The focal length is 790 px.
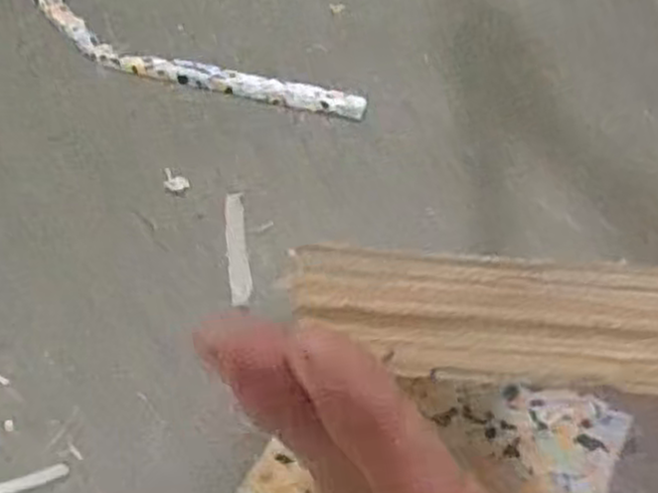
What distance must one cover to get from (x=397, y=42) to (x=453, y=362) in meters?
0.801

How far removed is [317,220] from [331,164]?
7.3 centimetres

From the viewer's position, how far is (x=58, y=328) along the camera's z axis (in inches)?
26.39

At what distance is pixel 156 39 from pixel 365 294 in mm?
815

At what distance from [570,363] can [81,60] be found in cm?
80.6

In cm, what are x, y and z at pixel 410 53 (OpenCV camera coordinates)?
(9.3, -22.3, 91.4)

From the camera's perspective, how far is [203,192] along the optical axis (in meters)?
0.762

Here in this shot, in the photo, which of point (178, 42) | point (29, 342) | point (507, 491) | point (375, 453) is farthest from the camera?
point (178, 42)

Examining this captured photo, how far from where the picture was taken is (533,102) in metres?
0.853

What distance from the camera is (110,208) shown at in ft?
2.465

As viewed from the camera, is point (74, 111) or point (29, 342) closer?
point (29, 342)

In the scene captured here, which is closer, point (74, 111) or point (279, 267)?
point (279, 267)

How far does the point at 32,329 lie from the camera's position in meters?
0.667

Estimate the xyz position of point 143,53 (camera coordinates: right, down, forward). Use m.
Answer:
(-0.213, -0.222, 0.900)

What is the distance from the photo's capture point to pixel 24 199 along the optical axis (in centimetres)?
76.1

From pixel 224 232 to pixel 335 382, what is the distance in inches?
23.18

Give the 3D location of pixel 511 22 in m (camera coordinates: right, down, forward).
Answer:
(0.219, -0.269, 0.954)

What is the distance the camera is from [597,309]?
0.170m

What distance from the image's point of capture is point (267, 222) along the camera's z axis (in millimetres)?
745

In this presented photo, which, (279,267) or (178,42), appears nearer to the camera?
(279,267)

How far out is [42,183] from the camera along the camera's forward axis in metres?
0.774

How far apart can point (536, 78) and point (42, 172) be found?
53.7cm

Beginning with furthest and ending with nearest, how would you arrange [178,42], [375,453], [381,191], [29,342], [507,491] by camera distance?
[178,42] > [381,191] > [29,342] > [507,491] > [375,453]
